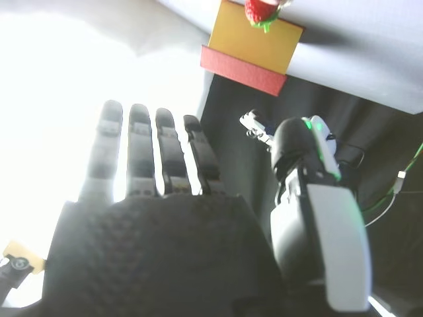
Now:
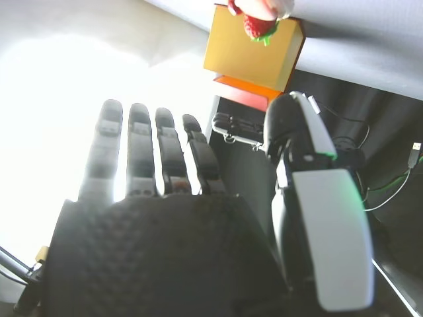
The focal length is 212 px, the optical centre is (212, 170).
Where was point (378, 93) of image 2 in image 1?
[359, 101]
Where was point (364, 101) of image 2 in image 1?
[345, 109]
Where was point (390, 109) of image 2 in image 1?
[369, 118]
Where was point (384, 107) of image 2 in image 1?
[364, 116]
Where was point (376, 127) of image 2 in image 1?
[356, 134]
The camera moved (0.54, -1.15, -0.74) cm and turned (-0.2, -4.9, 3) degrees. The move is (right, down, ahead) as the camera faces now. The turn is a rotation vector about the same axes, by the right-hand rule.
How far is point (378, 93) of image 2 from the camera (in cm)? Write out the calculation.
Match in image 1: (359, 101)
Lens distortion: too large to triangulate
Depth by eye ~ 69.7 cm
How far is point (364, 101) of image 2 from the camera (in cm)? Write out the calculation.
Match in image 1: (345, 109)
Lens distortion: too large to triangulate
Depth by eye ~ 73.6 cm
